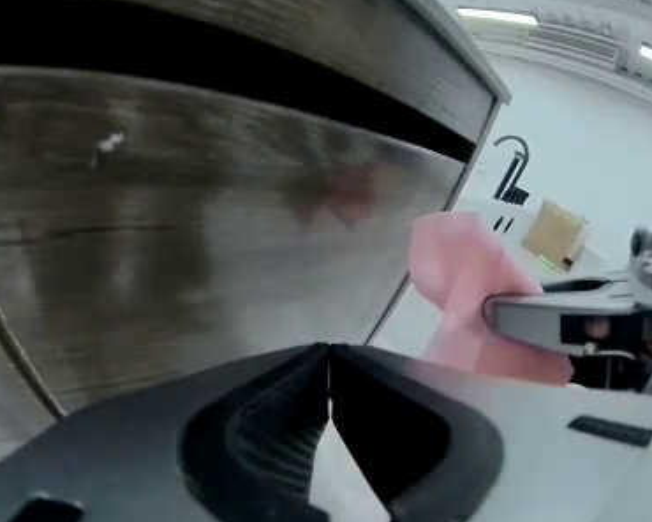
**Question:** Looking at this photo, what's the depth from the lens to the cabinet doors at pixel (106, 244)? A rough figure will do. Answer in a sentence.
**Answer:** The depth is 10 cm.

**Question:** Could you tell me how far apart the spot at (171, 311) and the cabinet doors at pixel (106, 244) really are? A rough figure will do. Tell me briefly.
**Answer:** About 6 cm.

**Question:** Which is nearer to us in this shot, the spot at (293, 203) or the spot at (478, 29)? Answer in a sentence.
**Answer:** The spot at (293, 203) sits closer.

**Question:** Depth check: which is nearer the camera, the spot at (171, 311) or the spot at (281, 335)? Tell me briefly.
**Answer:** the spot at (171, 311)

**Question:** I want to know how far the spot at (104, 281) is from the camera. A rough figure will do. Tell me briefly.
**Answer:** 11 cm.

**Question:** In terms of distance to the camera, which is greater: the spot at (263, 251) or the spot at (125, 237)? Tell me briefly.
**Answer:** the spot at (263, 251)

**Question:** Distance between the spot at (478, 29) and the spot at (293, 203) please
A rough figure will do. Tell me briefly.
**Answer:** About 531 cm, straight-line.

